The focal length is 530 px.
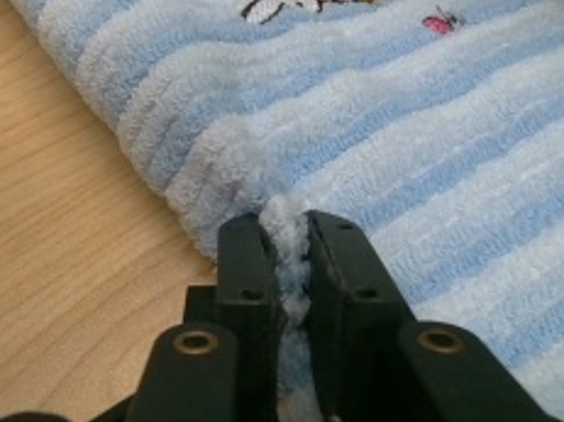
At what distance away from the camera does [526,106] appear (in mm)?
124

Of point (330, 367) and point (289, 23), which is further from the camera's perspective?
point (289, 23)

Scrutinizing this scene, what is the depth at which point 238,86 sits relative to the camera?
0.107 m

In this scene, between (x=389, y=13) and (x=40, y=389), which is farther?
(x=389, y=13)

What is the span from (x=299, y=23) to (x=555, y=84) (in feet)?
0.201

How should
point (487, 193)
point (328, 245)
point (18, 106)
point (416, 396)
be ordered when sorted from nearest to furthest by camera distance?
point (416, 396) < point (328, 245) < point (487, 193) < point (18, 106)

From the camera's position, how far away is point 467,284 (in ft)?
0.324

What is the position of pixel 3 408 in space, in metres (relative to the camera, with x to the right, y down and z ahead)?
(-0.052, 0.037, 0.093)

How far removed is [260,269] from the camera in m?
0.079

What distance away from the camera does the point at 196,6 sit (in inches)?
4.60

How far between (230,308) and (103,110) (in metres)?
0.060

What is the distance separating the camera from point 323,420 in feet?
0.266

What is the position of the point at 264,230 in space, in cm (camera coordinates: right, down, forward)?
(-0.3, 0.3, 9.2)

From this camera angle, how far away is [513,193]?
0.108 m

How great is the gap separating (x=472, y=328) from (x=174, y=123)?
65mm

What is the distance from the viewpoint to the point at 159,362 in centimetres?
6.3

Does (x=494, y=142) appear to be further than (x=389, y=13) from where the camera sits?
No

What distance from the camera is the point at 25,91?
13.3 cm

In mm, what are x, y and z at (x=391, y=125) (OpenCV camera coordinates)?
(22, -18, 113)

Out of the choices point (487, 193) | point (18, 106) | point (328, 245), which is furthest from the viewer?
point (18, 106)

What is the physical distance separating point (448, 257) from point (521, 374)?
0.023 meters

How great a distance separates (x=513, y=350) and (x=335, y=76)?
6.5 cm
